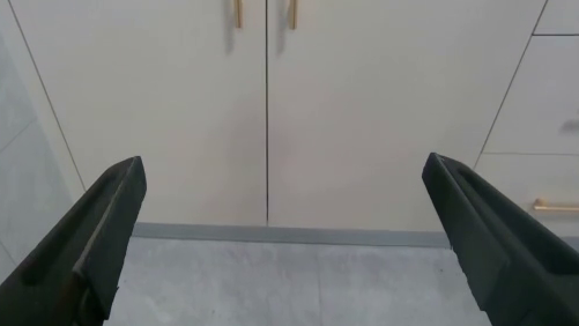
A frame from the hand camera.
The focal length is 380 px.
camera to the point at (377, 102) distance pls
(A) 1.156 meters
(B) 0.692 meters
B
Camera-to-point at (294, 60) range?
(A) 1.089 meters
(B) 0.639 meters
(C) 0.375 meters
B
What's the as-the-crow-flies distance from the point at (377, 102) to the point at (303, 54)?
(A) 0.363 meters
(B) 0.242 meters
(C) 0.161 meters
C
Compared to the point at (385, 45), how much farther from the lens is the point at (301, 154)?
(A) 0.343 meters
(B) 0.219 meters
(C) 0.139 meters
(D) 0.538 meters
C
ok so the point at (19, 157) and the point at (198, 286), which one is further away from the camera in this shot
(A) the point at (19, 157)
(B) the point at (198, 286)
B
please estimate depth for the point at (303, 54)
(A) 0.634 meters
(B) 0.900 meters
A
